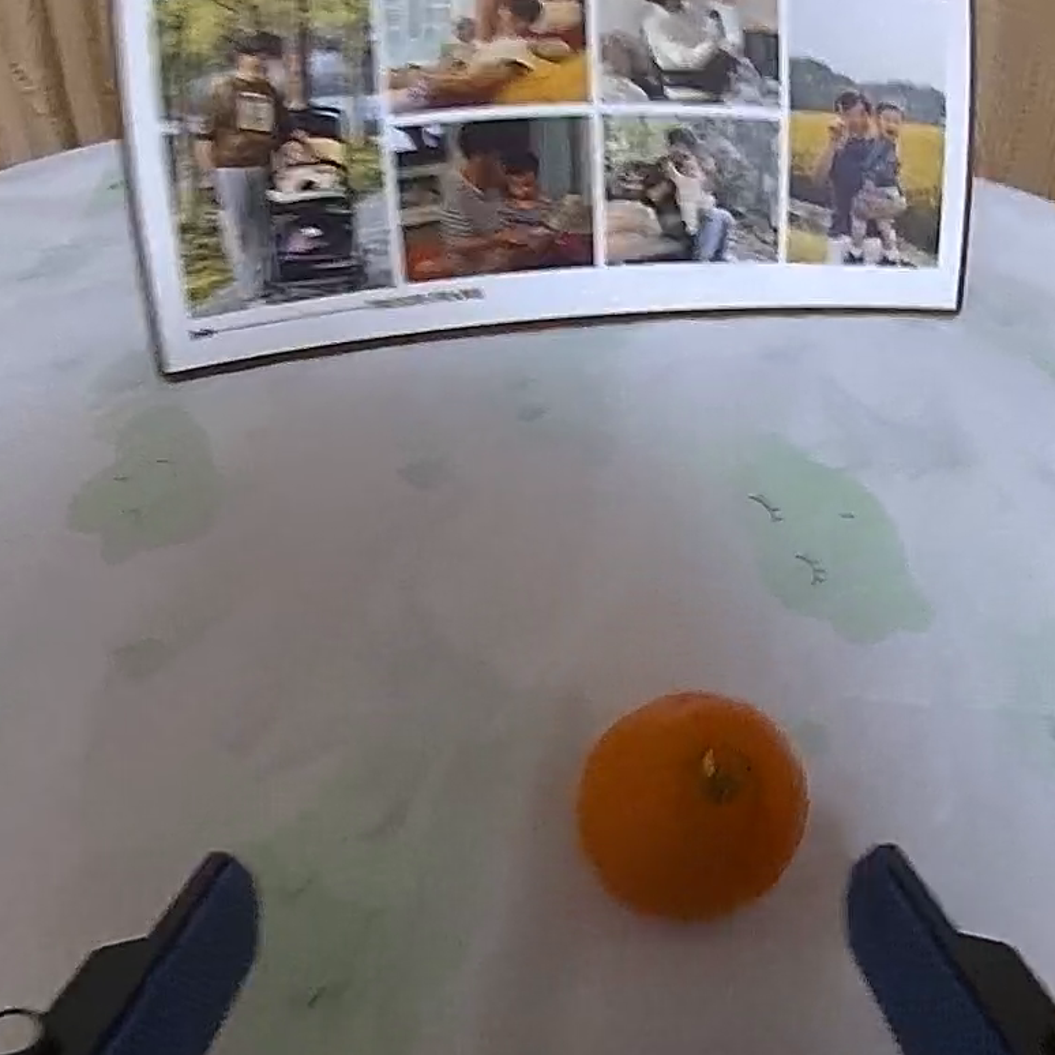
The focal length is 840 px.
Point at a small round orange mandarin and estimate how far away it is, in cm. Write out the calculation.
Position in the image: (693, 806)
Edge pixels: (584, 861), (795, 755)
Span in pixels = √((795 - 584)² + (861 - 755)²) = 236 px
Physical span ≈ 3.8 cm
Distance from the camera = focal length · physical span / span in pixels = 840 · 3.8 / 236 = 13.5 cm
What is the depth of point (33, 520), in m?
0.205
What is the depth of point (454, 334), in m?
0.258
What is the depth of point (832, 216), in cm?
25.7
